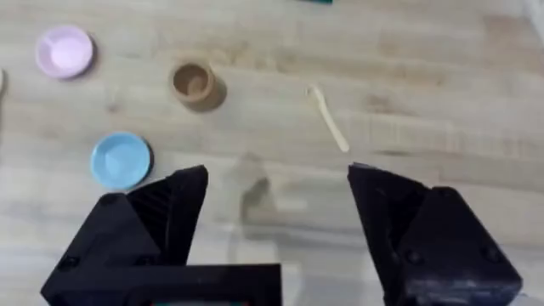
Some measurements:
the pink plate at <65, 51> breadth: 82 mm.
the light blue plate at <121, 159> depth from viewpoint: 428 mm.
